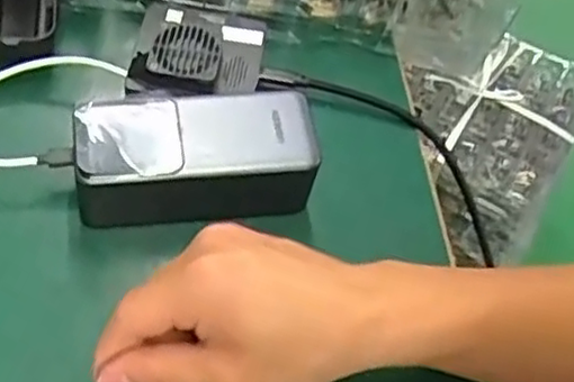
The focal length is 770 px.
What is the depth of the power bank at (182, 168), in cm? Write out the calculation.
Endpoints: (73, 168), (320, 151)
Actual span ≈ 13.9 cm
Apparent span = √((320 − 73)² + (168 − 151)²) = 248 px
Distance = focal length × actual span ÷ apparent span = 770 × 13.9 ÷ 248 = 43.2 cm
